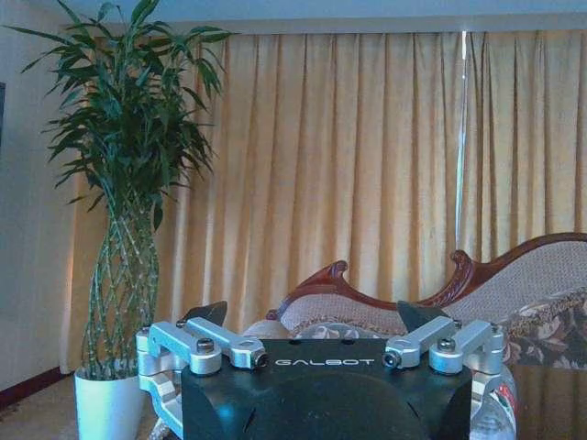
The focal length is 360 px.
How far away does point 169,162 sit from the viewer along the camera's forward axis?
163.9 cm

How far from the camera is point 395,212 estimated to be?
2.200 metres

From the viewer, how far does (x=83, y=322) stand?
234.3 cm

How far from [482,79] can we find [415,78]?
0.405m

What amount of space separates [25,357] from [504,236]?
9.550 feet

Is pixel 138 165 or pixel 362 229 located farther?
pixel 362 229

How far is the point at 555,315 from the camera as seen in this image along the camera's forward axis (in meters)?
1.363

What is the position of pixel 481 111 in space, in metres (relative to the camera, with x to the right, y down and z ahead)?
(1.130, -0.693, 2.187)

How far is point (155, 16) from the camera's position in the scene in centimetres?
210.8

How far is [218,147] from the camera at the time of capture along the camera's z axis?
2328 mm

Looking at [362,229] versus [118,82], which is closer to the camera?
[118,82]

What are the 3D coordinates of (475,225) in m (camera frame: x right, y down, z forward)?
(1.070, 0.008, 2.139)

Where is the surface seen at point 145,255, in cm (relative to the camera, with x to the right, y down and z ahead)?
(-72.2, 14.7, 172.2)

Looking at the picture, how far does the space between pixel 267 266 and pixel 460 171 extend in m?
1.312

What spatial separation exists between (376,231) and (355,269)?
0.268 metres

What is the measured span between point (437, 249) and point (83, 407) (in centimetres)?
195.8

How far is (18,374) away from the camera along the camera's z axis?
2.025 meters

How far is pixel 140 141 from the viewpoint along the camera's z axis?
1612mm

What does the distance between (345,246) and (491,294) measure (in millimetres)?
855

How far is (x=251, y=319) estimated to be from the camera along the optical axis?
89.02 inches
